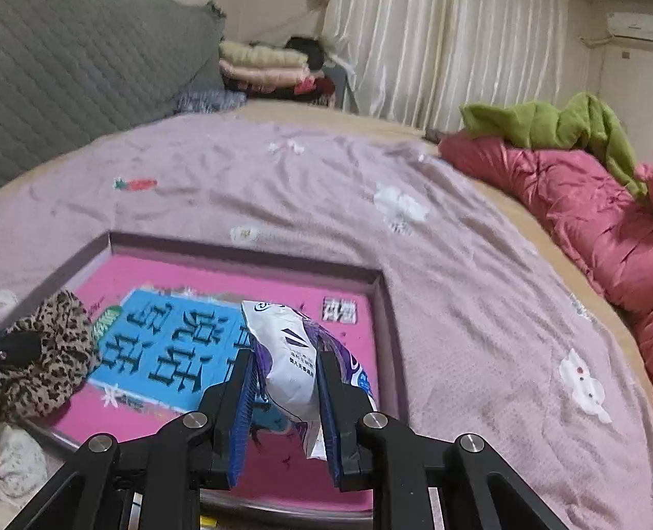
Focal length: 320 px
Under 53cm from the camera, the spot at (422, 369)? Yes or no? Yes.
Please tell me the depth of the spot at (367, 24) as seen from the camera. ~204.0cm.
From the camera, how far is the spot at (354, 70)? ~229.3cm.
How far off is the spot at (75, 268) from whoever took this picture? ~24.3cm.
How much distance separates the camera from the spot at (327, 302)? ~29.7cm.
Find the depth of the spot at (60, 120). ~53.1cm.
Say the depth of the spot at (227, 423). ~7.3cm.
